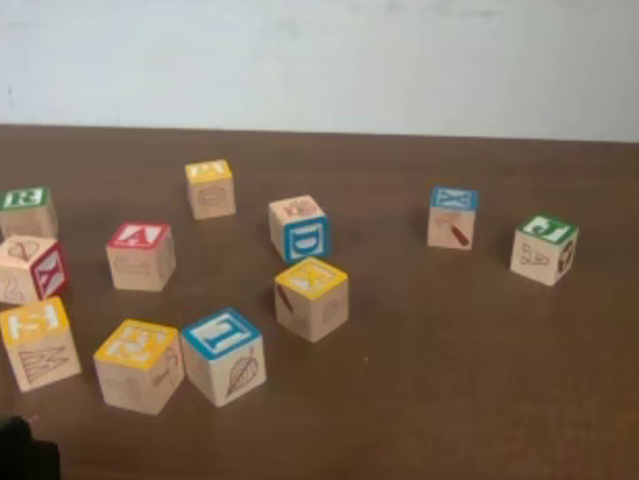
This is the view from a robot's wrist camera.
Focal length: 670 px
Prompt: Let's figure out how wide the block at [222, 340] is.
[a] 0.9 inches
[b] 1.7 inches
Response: b

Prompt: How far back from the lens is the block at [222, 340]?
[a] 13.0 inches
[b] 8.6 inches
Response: a

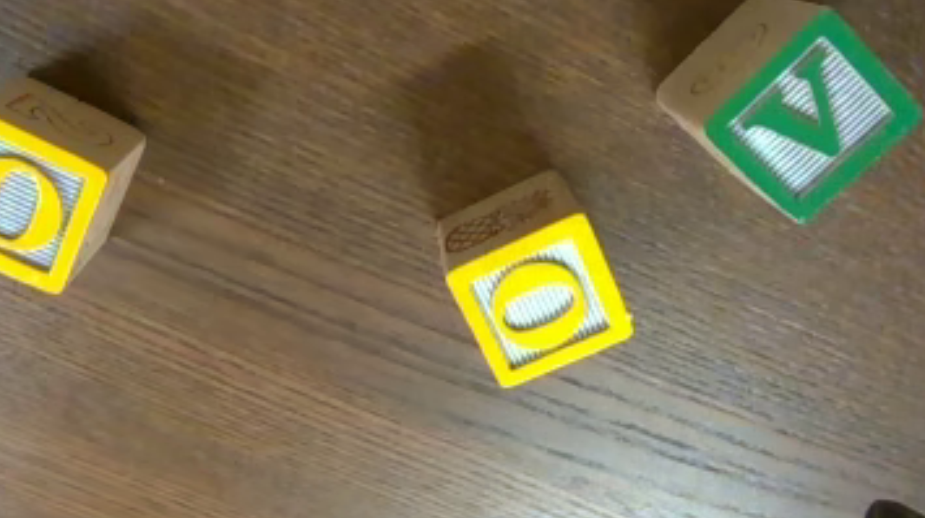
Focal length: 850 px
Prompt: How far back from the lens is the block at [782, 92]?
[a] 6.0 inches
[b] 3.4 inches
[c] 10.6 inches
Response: a

